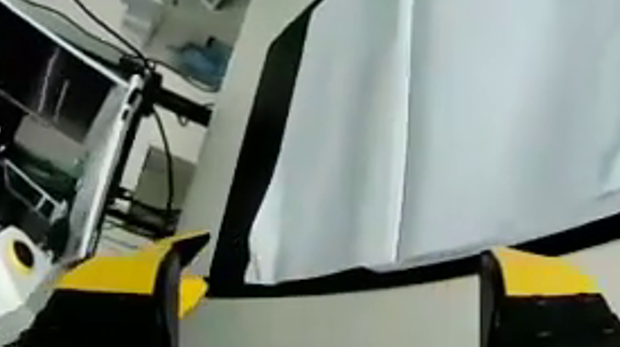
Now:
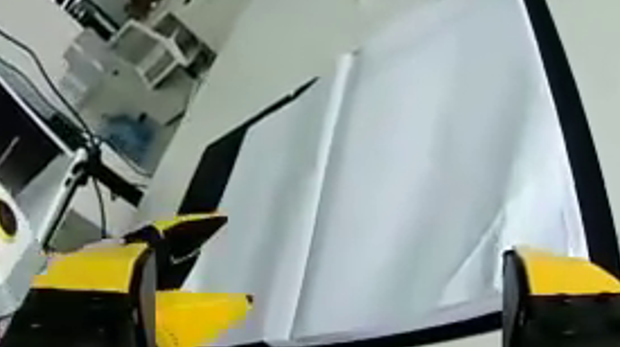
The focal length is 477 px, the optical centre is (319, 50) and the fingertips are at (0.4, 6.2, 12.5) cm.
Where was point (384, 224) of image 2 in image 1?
[504, 91]
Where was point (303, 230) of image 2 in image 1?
[394, 121]
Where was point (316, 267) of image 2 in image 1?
[421, 164]
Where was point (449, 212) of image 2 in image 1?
[598, 56]
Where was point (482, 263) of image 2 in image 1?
out of view
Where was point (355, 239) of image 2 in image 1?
[468, 120]
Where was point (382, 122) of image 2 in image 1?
out of view
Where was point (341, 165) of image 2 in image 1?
[431, 27]
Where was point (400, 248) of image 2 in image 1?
[531, 113]
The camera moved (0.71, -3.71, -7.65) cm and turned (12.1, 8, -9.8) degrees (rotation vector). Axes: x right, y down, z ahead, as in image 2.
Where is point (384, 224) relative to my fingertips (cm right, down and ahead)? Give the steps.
In image 1: (504, 91)
Lens distortion: too large to triangulate
Estimated depth ≈ 27.8 cm
Right of the camera ≈ 4.0 cm
Down from the camera ≈ 10.7 cm
Offset = (right, down, depth) - fingertips = (4.0, 10.7, 27.8) - (0.4, 6.2, 12.5) = (3.6, 4.5, 15.3) cm
If I closed now, would that point be between the fingertips? no
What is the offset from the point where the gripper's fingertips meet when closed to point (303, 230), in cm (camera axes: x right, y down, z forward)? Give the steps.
In image 1: (394, 121)
Lens distortion: small
Without the rotation = (394, 121) rotated by (-12.1, -8, 9.8) degrees = (307, 234)
Disparity in x = 307 - 303 = 4 px, too small to triangulate
Estimated depth ≈ 33.5 cm
Right of the camera ≈ -1.2 cm
Down from the camera ≈ 13.4 cm
Offset = (right, down, depth) - fingertips = (-1.2, 13.4, 33.5) - (0.4, 6.2, 12.5) = (-1.6, 7.2, 21.0) cm
If I closed now, would that point be between the fingertips? no
